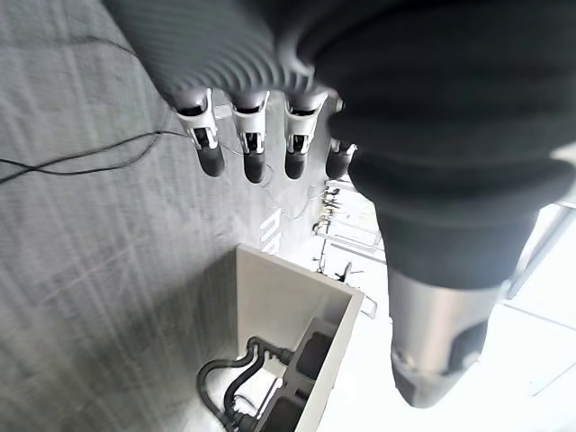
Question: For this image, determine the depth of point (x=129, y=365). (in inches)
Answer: 43.5

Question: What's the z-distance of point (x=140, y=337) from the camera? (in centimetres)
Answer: 111.8

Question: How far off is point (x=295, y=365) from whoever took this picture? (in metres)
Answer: 1.168

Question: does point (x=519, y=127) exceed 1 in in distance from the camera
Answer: Yes

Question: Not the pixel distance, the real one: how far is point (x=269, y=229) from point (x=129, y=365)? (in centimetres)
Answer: 112.0

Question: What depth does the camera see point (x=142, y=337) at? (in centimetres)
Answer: 112.2

